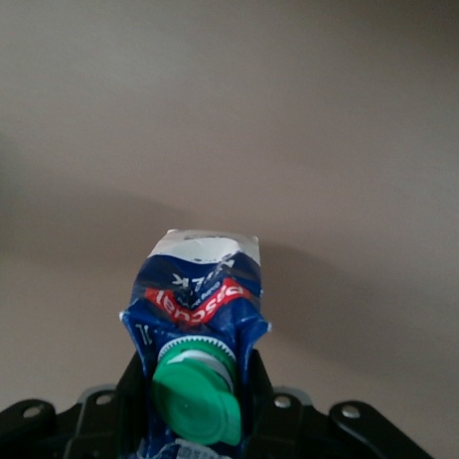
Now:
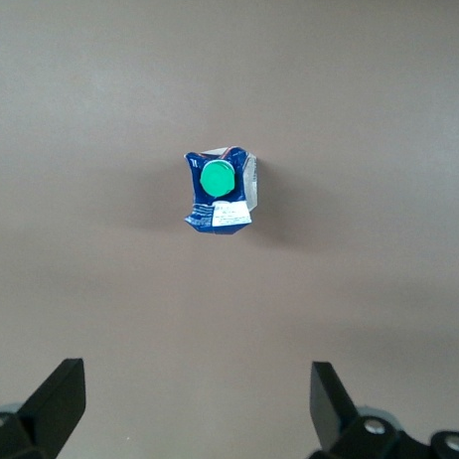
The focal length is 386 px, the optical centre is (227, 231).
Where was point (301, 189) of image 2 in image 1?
[442, 343]
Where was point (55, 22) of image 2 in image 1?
[176, 69]
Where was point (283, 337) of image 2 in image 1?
out of view
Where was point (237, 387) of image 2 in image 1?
out of view
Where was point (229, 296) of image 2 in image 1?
hidden
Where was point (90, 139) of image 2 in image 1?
[191, 229]
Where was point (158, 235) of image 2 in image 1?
hidden
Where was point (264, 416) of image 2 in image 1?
out of view
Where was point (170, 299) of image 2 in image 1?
hidden
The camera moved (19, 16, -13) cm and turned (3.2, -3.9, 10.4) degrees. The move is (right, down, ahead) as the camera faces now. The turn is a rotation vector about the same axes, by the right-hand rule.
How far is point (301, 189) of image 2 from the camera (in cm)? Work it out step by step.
In image 1: (442, 343)
Lens distortion: small
Without the rotation = (442, 343) rotated by (-3.2, 3.9, -10.4) degrees = (502, 326)
Parallax in x = 502 - 301 = 201 px
Pixels from centre = 502 - 227 = 275 px
Depth = (focal length × move right - pixels from centre × move ahead) / parallax = (386 × 19 - 275 × (-13)) / 201 = (7334 - (-3575)) / 201 = 10909 / 201 = 54.3 cm
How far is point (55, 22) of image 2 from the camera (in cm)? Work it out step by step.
In image 1: (176, 69)
Lens distortion: small
Without the rotation = (176, 69) rotated by (-3.2, 3.9, -10.4) degrees = (178, 104)
Parallax in x = 178 - 55 = 123 px
Pixels from centre = 178 - 227 = -49 px
Depth = (focal length × move right - pixels from centre × move ahead) / parallax = (386 × 19 - (-49) × (-13)) / 123 = (7334 - 637) / 123 = 6697 / 123 = 54.4 cm
